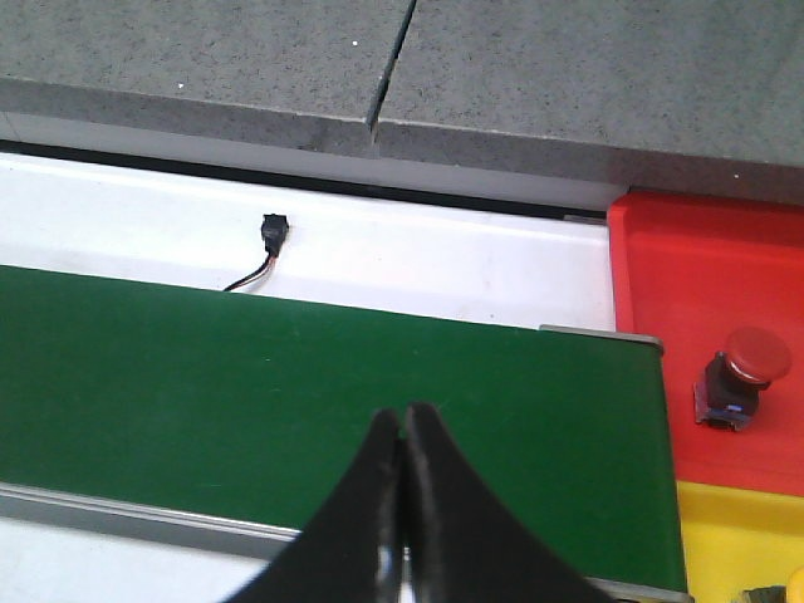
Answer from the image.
(1) In centimeters, how far is the red button from the fingertips along x, y and z, given camera axes x right, y down, z forward? Positive values mean it lies in that axis's positive direction from the fingertips.
Solution: (21.2, 1.0, 25.5)
